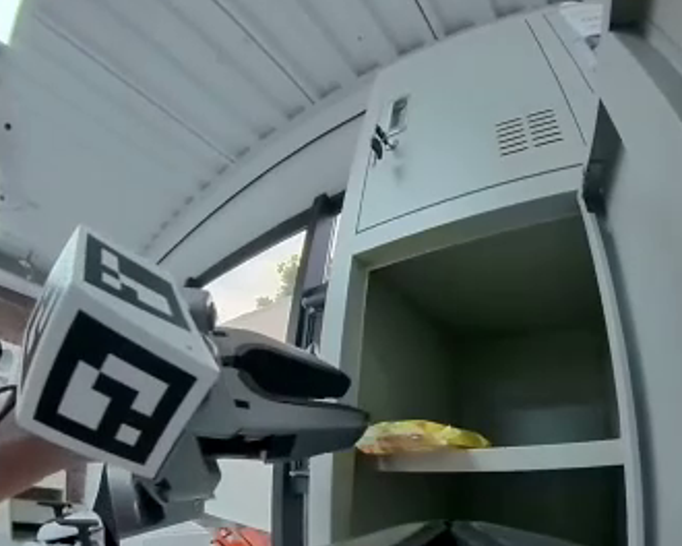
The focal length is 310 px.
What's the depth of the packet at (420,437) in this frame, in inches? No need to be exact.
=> 9
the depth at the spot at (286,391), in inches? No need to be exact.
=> 9
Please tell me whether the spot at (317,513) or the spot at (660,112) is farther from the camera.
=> spot at (317,513)
